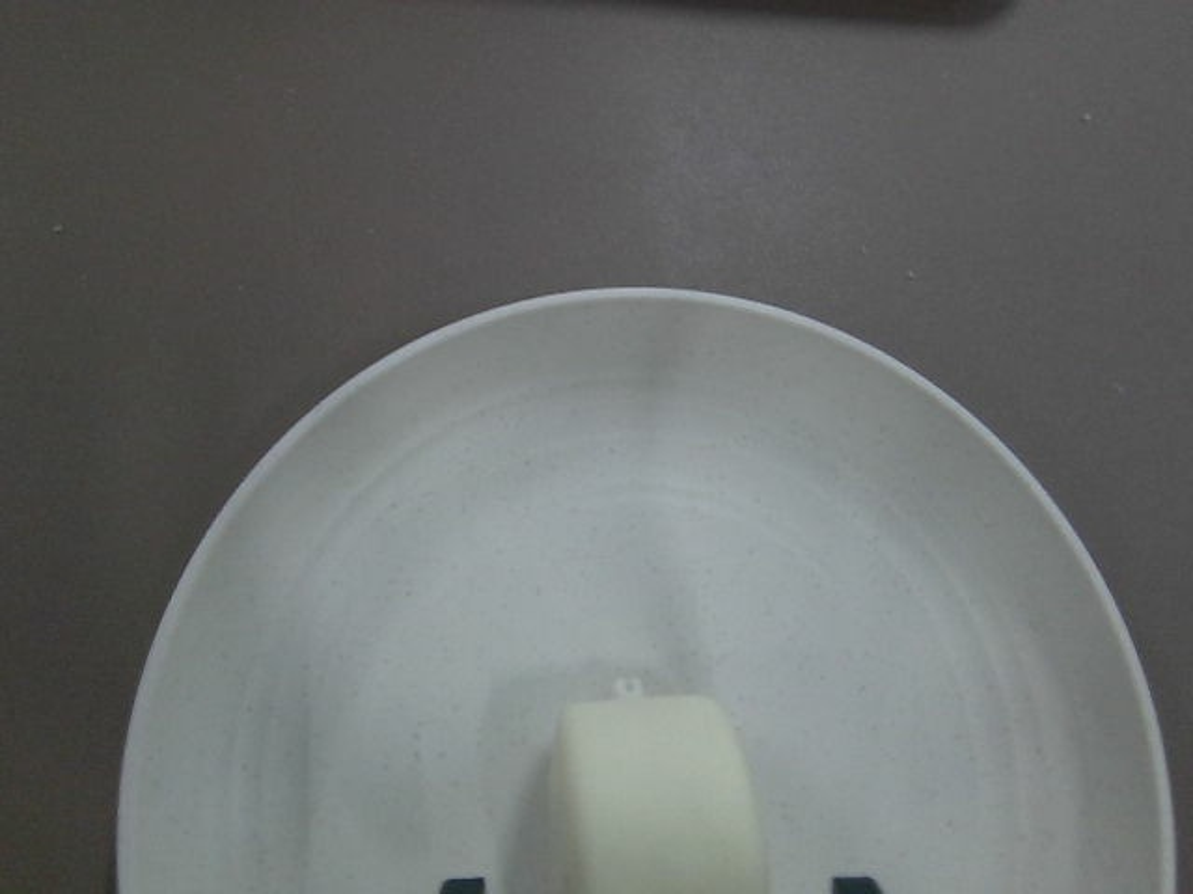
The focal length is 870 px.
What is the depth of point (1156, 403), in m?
0.235
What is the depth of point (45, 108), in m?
0.231
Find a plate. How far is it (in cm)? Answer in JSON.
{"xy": [685, 492], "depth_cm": 20.7}
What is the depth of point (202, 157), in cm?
23.1
